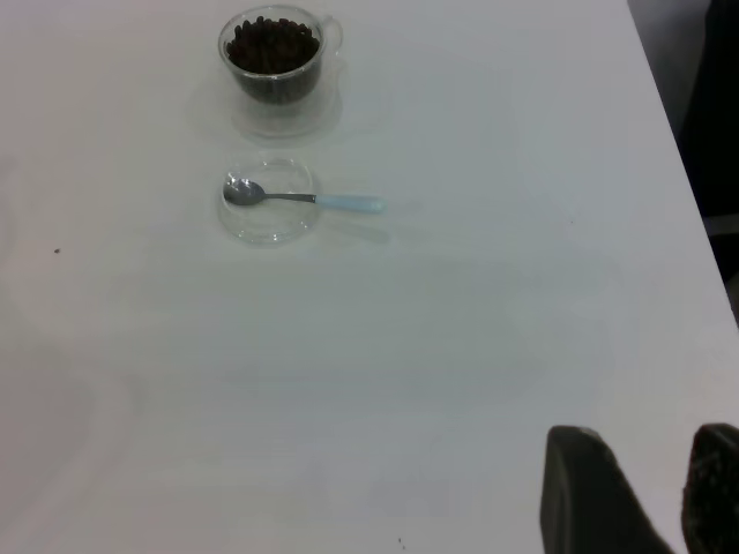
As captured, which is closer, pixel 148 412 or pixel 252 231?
pixel 148 412

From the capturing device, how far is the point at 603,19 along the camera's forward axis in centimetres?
68.2

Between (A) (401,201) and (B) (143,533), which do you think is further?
(A) (401,201)

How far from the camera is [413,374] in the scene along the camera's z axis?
1.639ft

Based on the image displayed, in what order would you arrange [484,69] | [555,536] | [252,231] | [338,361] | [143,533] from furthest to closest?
[484,69], [252,231], [338,361], [143,533], [555,536]

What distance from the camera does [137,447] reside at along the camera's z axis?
47.9cm

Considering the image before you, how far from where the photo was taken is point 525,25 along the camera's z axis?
0.68m

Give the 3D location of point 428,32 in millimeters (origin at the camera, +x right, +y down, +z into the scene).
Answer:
(63, -242, 681)

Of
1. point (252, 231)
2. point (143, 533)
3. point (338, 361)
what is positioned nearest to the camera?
point (143, 533)

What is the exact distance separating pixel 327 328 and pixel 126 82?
12.83 inches

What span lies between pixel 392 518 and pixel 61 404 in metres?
0.24

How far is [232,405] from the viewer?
0.49 m

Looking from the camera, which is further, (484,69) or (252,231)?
(484,69)

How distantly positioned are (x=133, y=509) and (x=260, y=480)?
0.08 metres

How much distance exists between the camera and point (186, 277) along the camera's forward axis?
0.55 meters

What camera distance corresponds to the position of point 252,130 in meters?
0.62

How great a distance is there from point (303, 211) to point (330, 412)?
175mm

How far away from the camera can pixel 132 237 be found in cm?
56.9

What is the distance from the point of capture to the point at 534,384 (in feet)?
1.62

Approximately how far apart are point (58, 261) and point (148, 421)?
0.16 metres

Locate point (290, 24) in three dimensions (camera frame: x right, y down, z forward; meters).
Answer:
(-0.062, -0.218, 0.597)

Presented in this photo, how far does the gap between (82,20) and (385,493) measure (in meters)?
0.56

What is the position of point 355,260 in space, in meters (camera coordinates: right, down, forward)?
(-0.007, -0.018, 0.551)
